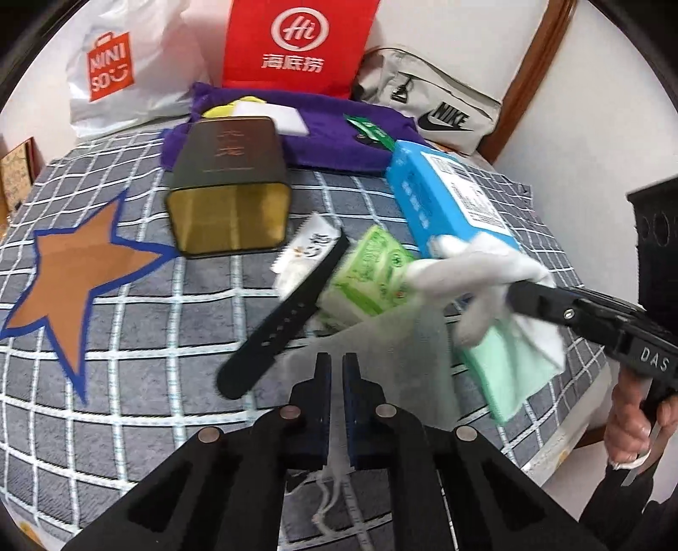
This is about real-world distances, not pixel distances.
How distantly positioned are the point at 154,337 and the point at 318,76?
0.439 meters

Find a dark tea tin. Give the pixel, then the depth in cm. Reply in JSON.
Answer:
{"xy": [231, 182], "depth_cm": 13.0}

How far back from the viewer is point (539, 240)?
0.347 meters

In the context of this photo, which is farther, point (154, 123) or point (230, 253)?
point (154, 123)

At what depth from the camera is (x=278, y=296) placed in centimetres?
16.9

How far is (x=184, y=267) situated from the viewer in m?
0.161

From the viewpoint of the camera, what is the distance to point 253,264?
178 millimetres

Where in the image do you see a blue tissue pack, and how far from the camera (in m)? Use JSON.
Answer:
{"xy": [449, 198], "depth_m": 0.198}

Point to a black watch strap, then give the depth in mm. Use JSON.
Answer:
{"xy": [284, 317], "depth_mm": 147}

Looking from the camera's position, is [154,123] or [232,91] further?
[232,91]

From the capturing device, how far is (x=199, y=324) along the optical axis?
0.142 metres

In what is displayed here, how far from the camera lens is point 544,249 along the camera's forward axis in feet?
1.114

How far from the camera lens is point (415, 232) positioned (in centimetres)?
23.6

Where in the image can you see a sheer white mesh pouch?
[382,339]

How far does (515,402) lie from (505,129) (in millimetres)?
779

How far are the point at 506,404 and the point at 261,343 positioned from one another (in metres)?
0.172

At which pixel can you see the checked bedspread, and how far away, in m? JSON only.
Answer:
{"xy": [127, 339], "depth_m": 0.121}

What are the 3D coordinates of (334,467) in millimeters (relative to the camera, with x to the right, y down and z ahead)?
(0, 94, 120)

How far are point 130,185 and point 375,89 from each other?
434 millimetres

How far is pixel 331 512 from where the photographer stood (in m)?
0.104

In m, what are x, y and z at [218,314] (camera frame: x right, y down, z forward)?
(-0.072, 0.012, 0.150)

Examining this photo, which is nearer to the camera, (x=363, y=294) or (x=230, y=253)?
(x=363, y=294)

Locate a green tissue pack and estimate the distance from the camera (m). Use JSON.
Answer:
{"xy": [369, 275], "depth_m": 0.156}
